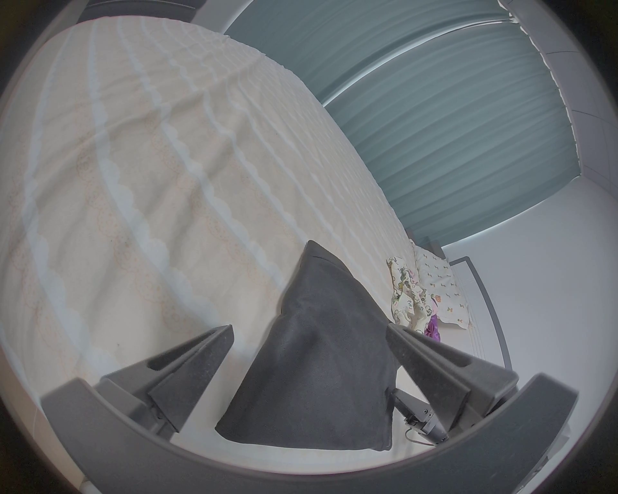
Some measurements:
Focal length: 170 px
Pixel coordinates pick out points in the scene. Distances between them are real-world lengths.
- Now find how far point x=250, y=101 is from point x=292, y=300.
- 379 mm
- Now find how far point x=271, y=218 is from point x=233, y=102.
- 236 mm
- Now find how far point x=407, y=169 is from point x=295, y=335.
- 1612 mm
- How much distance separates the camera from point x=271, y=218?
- 199 mm
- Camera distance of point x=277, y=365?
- 113 mm
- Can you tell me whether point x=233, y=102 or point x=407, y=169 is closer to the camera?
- point x=233, y=102
